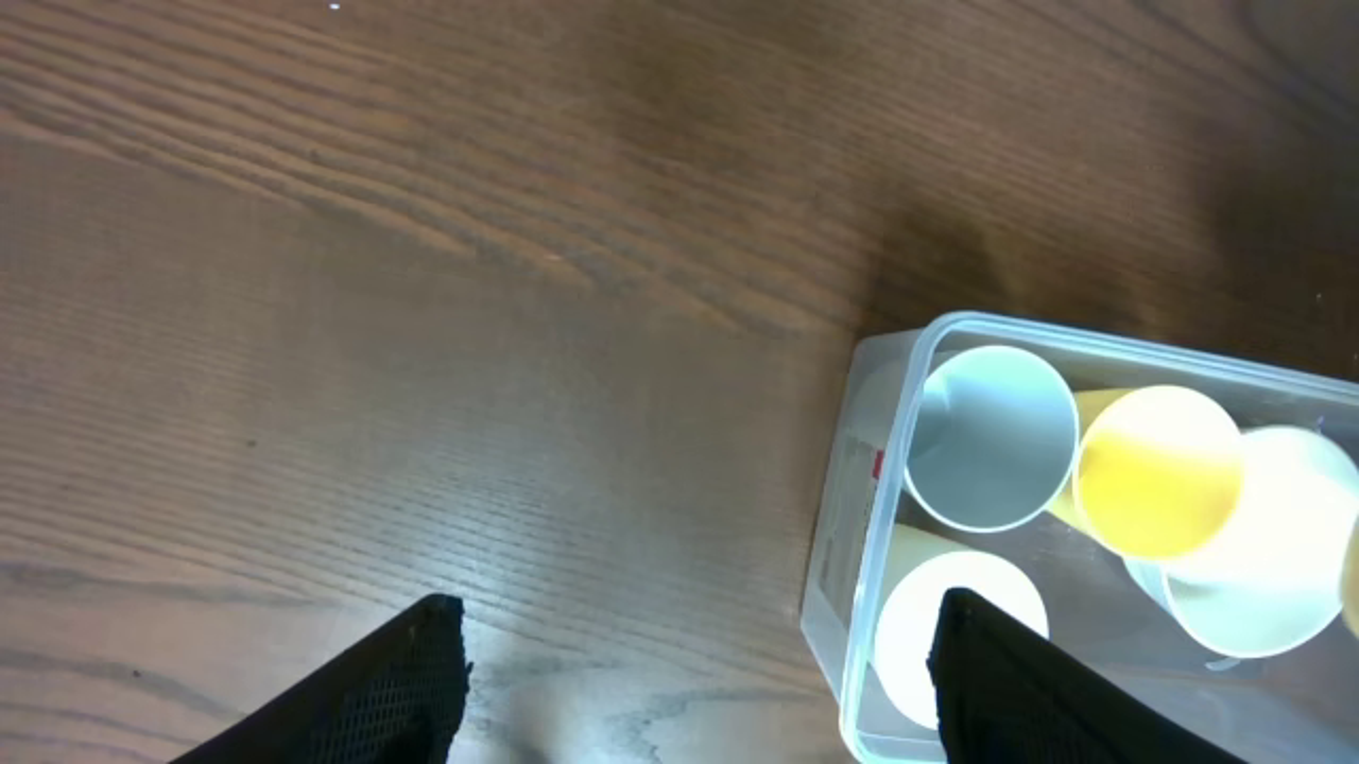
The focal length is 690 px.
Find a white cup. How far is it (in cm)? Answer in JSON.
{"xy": [999, 423], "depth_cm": 32.3}
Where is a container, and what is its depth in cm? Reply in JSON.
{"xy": [1270, 707], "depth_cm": 41.6}
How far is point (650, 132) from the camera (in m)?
0.338
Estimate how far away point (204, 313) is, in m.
0.316
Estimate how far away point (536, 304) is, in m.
0.337
